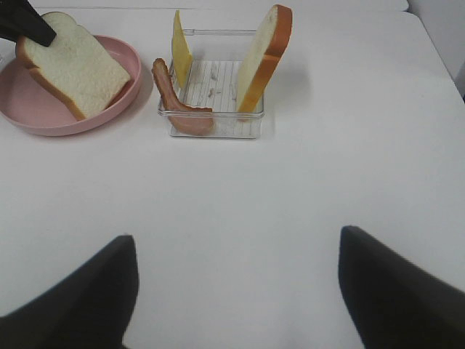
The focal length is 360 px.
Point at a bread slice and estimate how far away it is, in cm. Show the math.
Location: (75, 68)
Edge pixels: (46, 89), (96, 39)
Span in pixels = √((96 − 46)² + (89 − 39)²) = 71 px
Actual span ≈ 10.2 cm
Distance = focal length × actual span / span in pixels = 360 × 10.2 / 71 = 51.7 cm
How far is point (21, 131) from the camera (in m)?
0.496
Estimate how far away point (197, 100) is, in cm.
52.7
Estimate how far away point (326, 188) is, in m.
0.423
